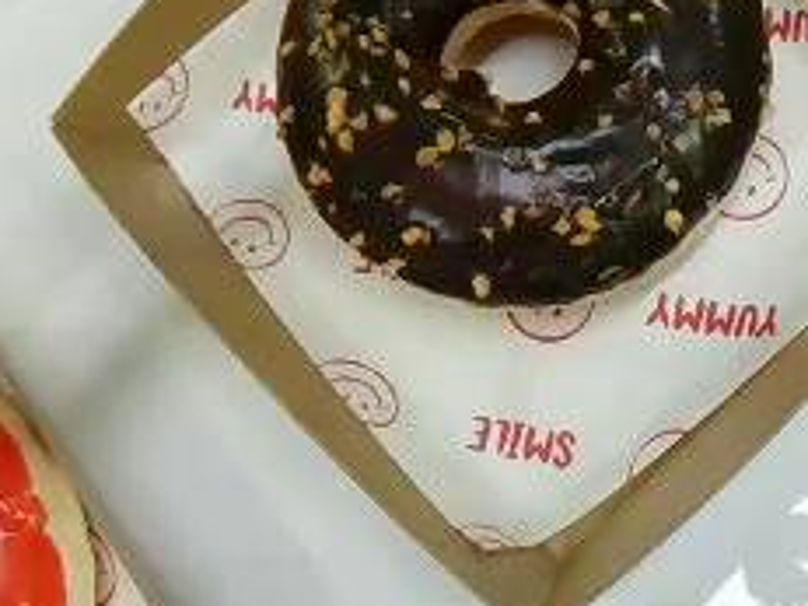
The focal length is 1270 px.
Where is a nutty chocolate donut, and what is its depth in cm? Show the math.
Pixel: (480, 197)
Endpoints: (278, 68), (767, 68)
Apparent span = 767 - 278 = 489 px
Physical span ~ 9.0 cm
Distance = focal length * physical span / apparent span = 1270 * 9.0 / 489 = 23.4 cm
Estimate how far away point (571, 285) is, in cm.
22.1
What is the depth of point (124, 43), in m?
0.250
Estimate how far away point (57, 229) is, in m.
0.274
